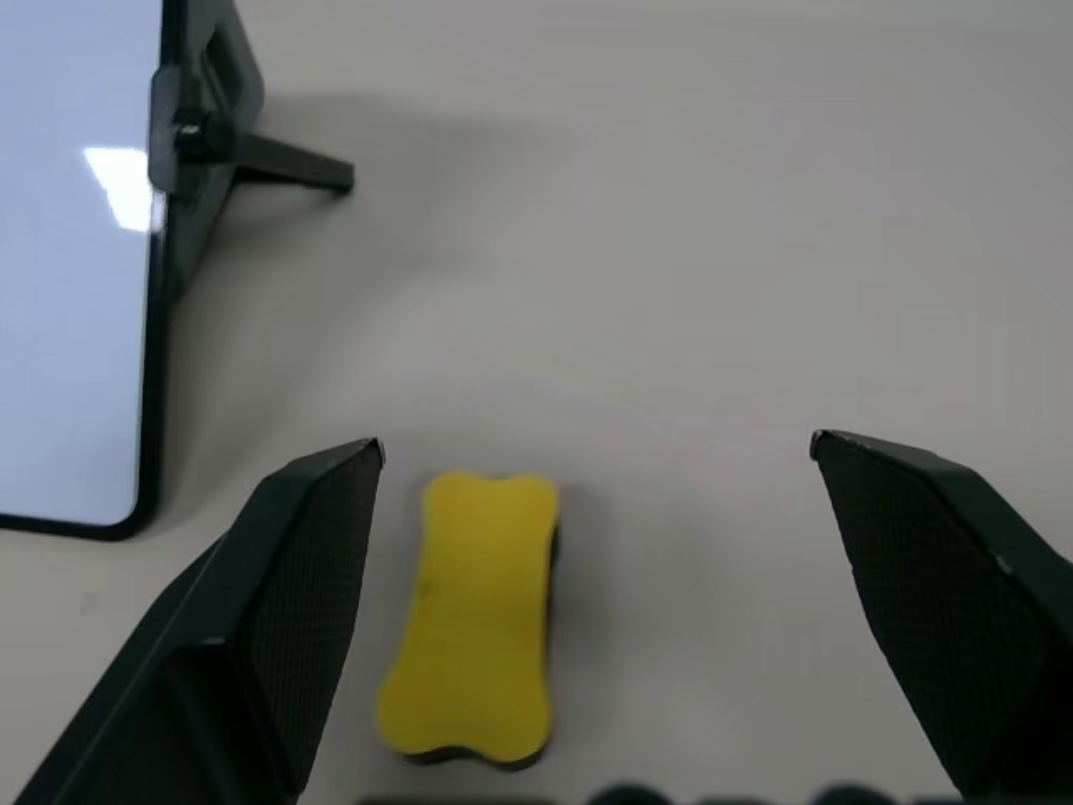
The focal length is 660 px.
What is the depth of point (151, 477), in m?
0.167
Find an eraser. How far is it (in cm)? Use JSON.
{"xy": [476, 629], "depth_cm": 14.9}
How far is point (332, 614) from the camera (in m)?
0.078
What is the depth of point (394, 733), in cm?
13.8
